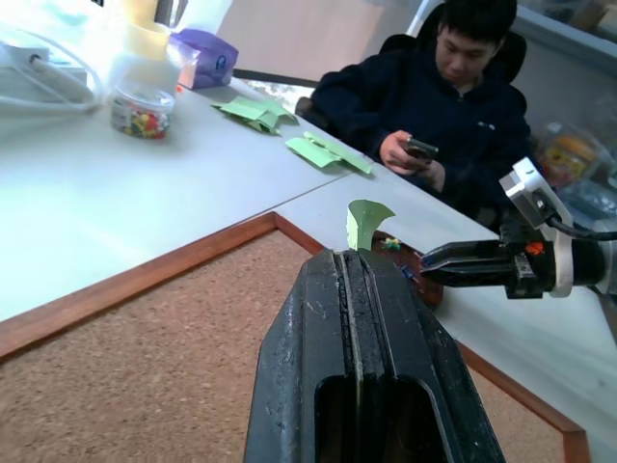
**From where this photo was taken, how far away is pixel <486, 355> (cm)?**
31.0

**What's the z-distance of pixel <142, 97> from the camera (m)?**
0.371

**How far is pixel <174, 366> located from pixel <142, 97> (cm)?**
28.6

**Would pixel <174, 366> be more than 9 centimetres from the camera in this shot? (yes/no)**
Yes.

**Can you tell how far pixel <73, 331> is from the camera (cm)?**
18.6

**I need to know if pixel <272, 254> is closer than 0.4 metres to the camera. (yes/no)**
Yes.

